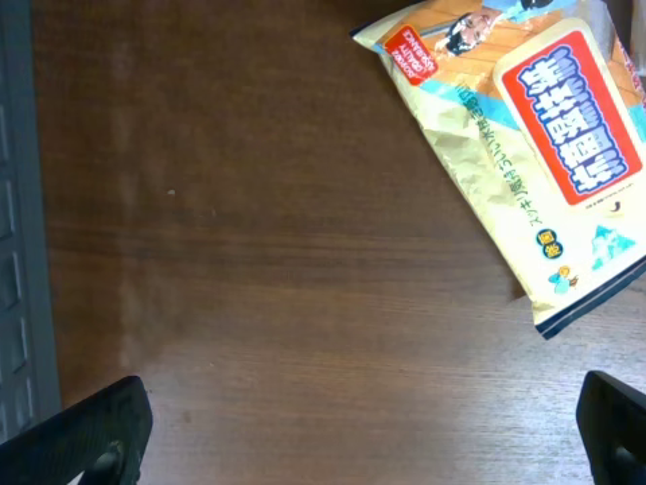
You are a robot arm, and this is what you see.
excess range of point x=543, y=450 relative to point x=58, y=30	2 in.
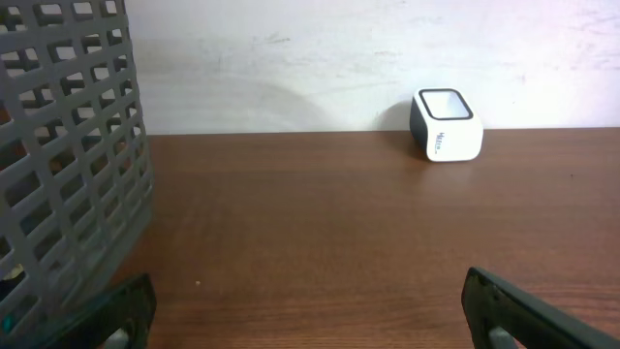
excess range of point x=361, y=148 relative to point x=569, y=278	10 in.
